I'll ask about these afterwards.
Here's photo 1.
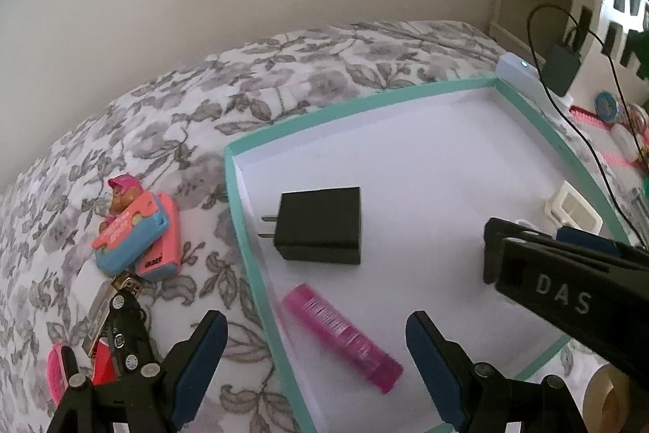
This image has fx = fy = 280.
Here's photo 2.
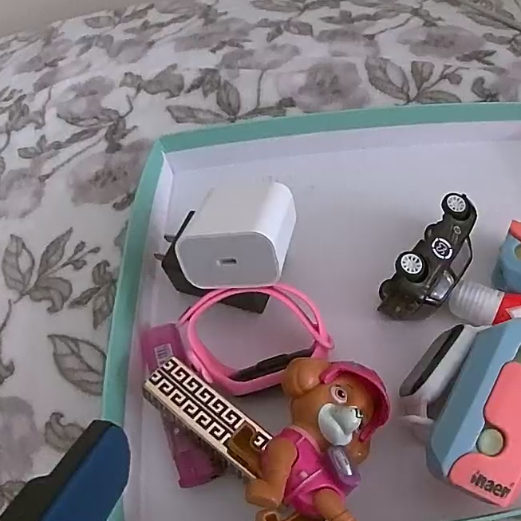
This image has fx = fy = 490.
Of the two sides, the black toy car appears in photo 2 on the right.
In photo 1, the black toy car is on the left.
